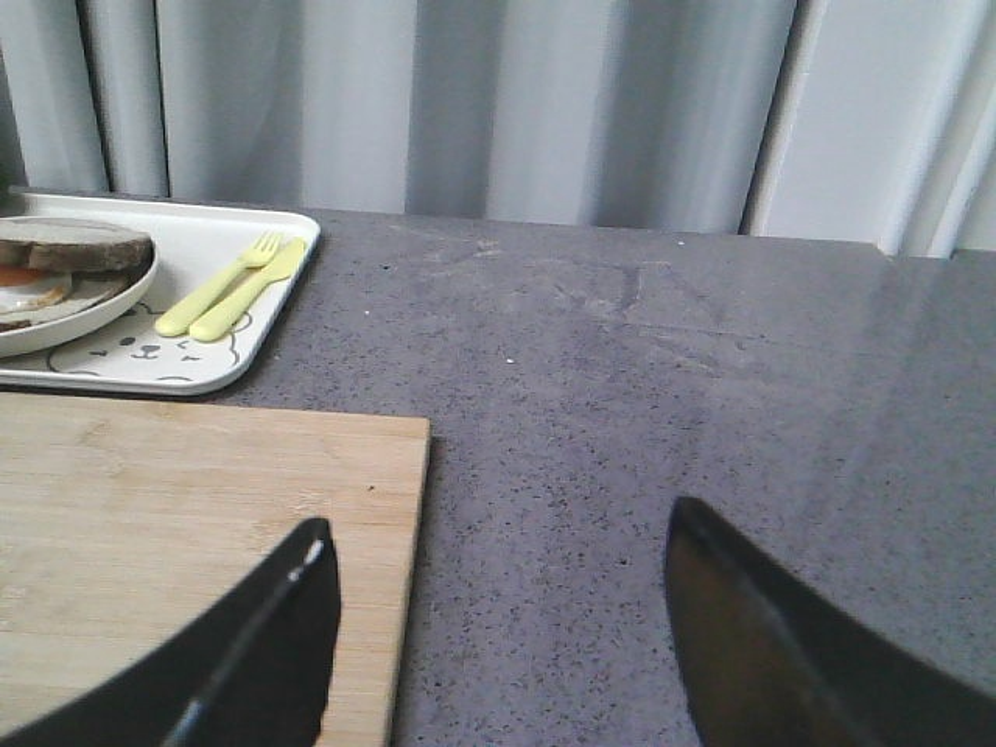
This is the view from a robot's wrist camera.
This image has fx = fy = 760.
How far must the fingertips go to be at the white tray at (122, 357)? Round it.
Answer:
Around 17 in, I'd say.
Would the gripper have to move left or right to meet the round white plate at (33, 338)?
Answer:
Left, as far as I can tell.
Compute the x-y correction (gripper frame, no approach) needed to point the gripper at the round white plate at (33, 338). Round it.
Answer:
Move the gripper 11 in to the left and 3 in down.
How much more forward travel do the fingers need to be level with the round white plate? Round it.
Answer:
The round white plate is 13 in ahead.
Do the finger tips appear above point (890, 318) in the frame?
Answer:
No.
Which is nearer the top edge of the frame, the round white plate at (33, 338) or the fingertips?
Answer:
The round white plate at (33, 338) is closer to the top edge than the fingertips.
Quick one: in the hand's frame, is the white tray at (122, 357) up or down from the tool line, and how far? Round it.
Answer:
The up/down offset of the white tray at (122, 357) from the tool axis, in the end effector's frame, is 4 in down.
